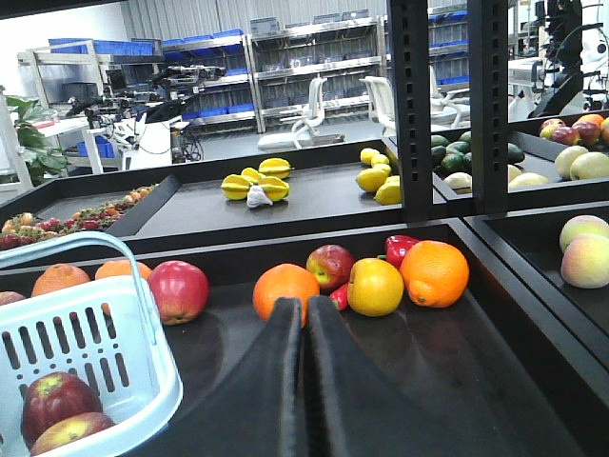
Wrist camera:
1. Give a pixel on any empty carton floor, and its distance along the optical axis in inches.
I can't find the empty carton floor in this picture.
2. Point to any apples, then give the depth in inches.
(55, 401), 18.5 inches
